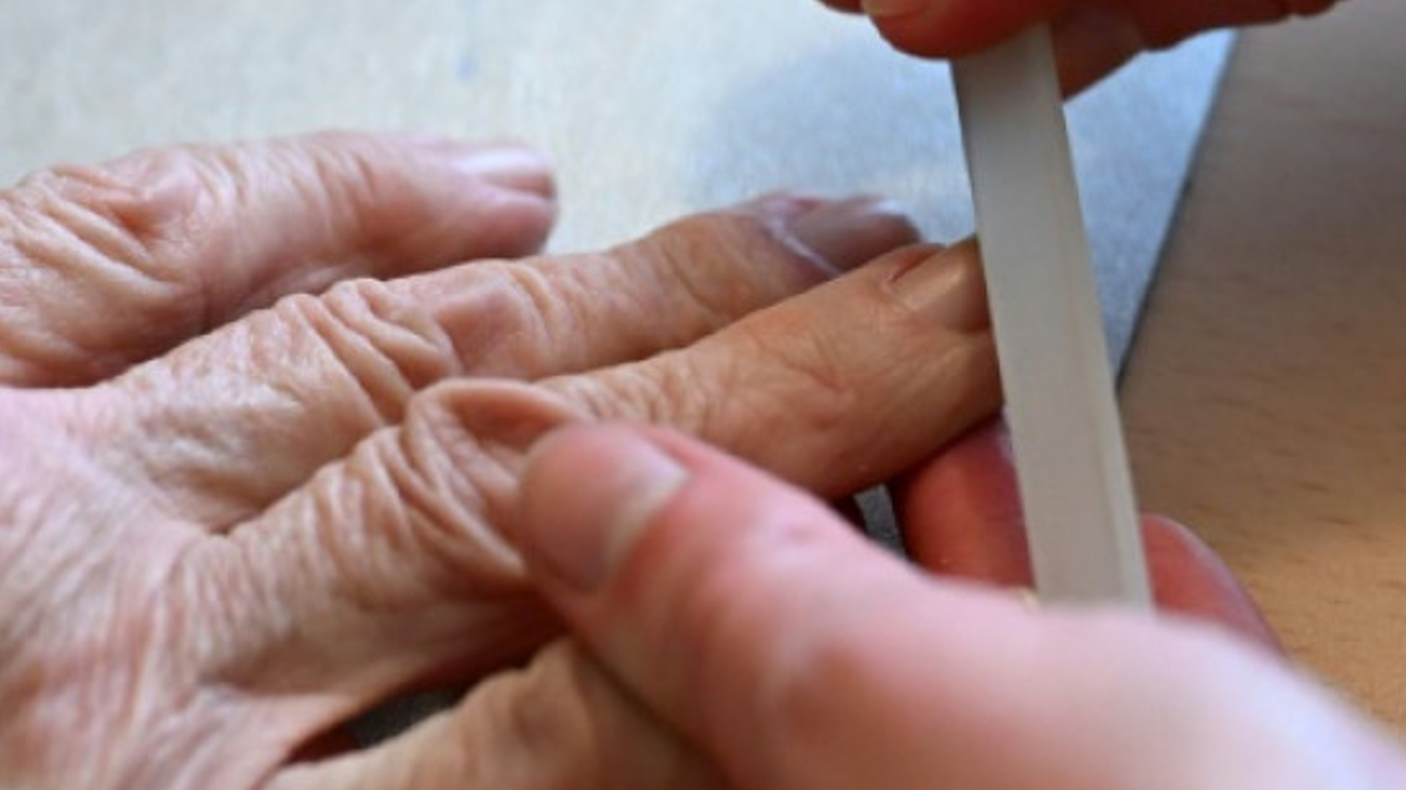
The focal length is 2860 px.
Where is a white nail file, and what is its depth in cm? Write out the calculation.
Pixel: (1046, 328)
Endpoints: (1000, 47), (1097, 599)
Size in pixels = sqrt((1097 - 1000)^2 + (599 - 47)^2) = 560 px
Real size ≈ 6.0 cm
Depth = focal length * real size / size in pixels = 2860 * 6.0 / 560 = 30.6 cm
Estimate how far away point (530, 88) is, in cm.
41.1
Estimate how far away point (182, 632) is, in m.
0.30
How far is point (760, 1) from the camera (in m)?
0.42
